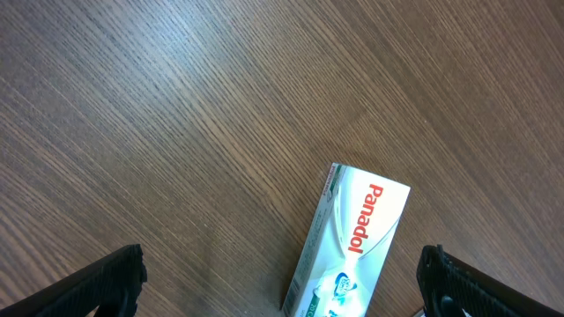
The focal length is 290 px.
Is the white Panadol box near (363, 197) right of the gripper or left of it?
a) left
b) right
b
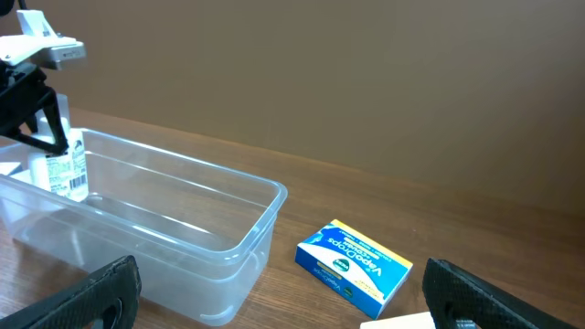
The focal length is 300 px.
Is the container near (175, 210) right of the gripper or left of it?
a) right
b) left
b
